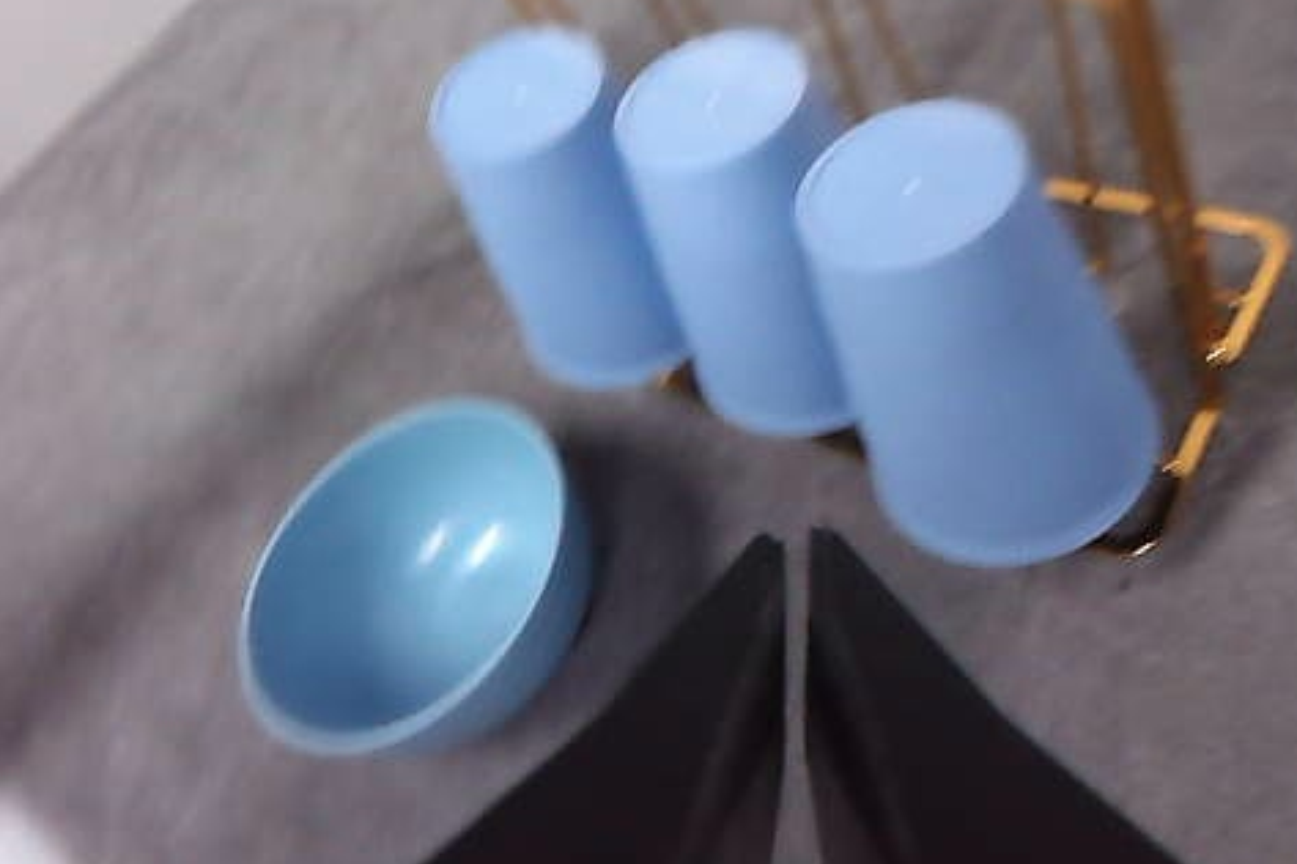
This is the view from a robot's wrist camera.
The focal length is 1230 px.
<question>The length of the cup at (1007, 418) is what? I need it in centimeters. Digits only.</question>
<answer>12.5</answer>
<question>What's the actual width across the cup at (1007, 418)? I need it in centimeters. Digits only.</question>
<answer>6.7</answer>
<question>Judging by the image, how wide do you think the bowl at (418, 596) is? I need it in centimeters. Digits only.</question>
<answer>12.0</answer>
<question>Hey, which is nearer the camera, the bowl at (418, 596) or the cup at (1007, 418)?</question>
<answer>cup</answer>
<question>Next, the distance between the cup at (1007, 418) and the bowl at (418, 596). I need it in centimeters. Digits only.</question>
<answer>25.1</answer>
